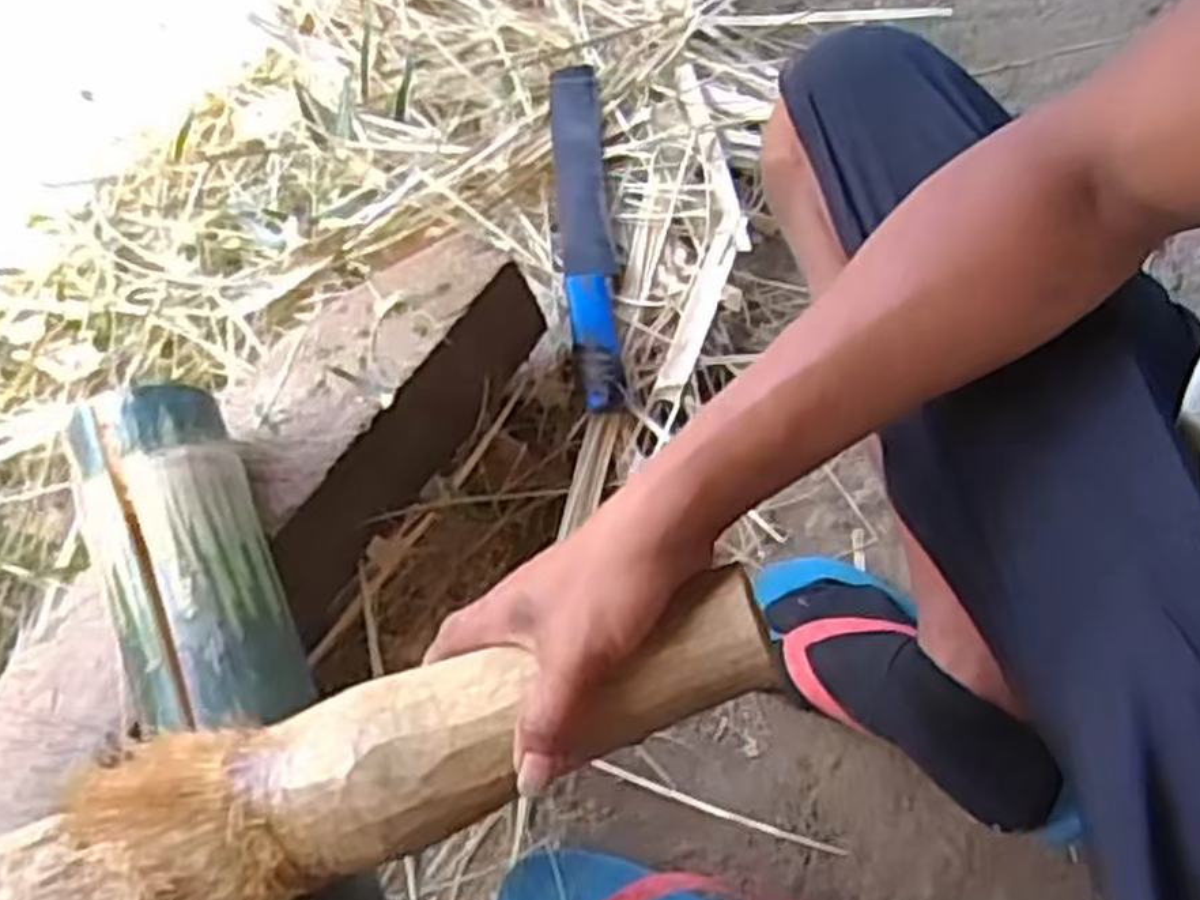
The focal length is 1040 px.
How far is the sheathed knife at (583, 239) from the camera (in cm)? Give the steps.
Edge pixels: (568, 66), (603, 412)
Real span across the line of sight: about 30.1 cm
Apparent span = sqrt((603 - 568)^2 + (412 - 66)^2) = 348 px
Depth = focal length * real span / apparent span = 1040 * 30.1 / 348 = 90.0 cm
